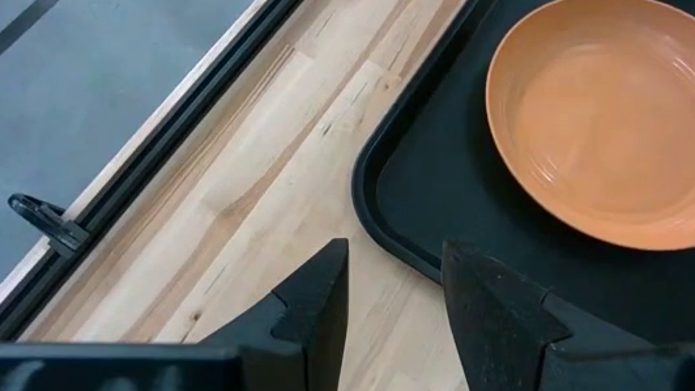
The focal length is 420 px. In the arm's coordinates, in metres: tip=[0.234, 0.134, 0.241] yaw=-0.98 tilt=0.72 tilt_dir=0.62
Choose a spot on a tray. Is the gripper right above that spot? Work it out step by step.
Tray: pixel (439, 192)
Where the gripper would land: (384, 323)
Offset right in the image ≈ 0.051 m
Offset up in the image ≈ 0.112 m
Image right, in the arm's axes = (cos(yaw), sin(yaw)) = (cos(-0.98), sin(-0.98)) = (0.557, -0.830)
Image up, in the arm's axes = (-sin(yaw), cos(yaw)) = (0.830, 0.557)
Move = offset right · image right + offset up · image up = 0.051 · (0.557, -0.830) + 0.112 · (0.830, 0.557) = (0.121, 0.020) m
Goal = tip + move = (0.234, 0.134) + (0.121, 0.020) = (0.355, 0.154) m
Distance to move = √(0.121² + 0.020²) = 0.123 m
Lined up (within 0.02 m)? 0.123 ≥ 0.02, so no
